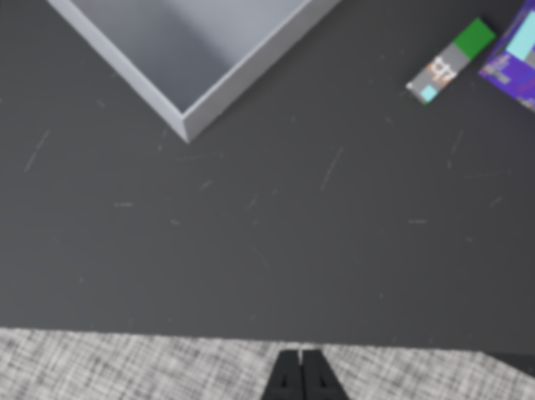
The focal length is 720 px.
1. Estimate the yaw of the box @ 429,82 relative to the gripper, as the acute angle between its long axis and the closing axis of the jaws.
44°
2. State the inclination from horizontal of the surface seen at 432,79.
0°
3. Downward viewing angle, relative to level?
83°
